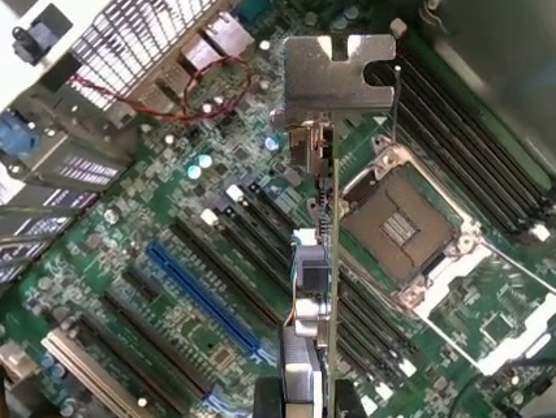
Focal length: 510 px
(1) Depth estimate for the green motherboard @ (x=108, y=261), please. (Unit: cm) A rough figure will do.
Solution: 31
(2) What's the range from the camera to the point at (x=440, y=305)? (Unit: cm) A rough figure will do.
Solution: 32
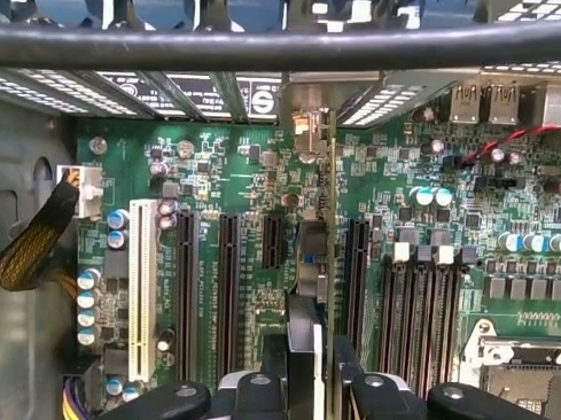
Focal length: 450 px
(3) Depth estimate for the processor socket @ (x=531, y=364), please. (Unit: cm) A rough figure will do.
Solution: 23
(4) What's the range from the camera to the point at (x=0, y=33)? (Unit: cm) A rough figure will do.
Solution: 7
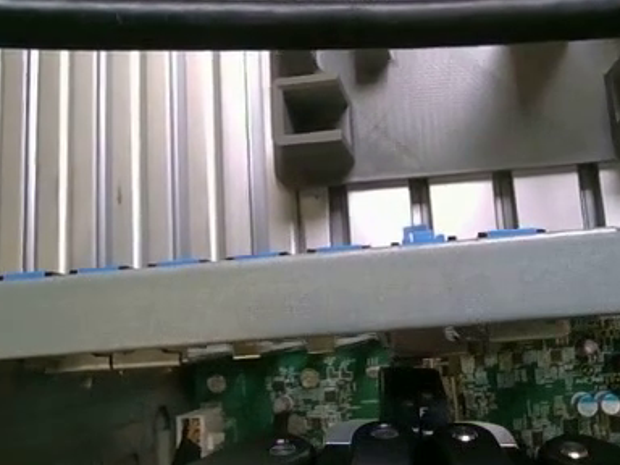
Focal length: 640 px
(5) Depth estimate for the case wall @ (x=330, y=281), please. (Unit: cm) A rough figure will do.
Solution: 13
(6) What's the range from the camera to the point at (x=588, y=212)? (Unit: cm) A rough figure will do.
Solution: 29
